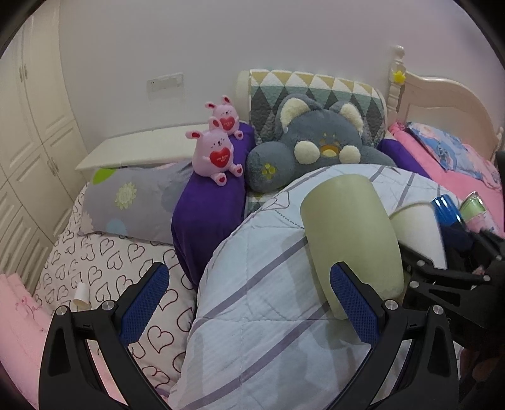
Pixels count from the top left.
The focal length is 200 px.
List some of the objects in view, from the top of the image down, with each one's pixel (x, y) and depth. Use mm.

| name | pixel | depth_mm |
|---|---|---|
| triangle patterned cushion | [268, 89] | 727 |
| pink bunny toy | [225, 113] | 622 |
| gray plush toy | [309, 137] | 670 |
| pink bunny toy | [213, 155] | 459 |
| gray floral pillow | [140, 203] | 689 |
| pale green cylinder | [344, 218] | 133 |
| white striped quilt | [264, 334] | 127 |

